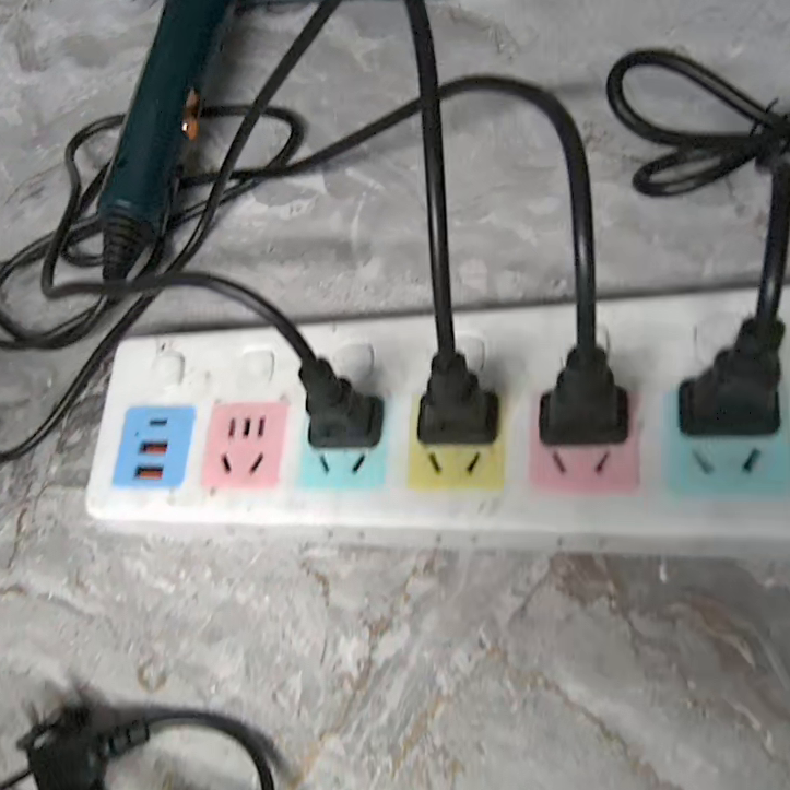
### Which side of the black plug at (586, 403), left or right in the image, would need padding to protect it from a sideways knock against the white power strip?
Left

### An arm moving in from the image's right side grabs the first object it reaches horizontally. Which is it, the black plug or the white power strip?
The black plug

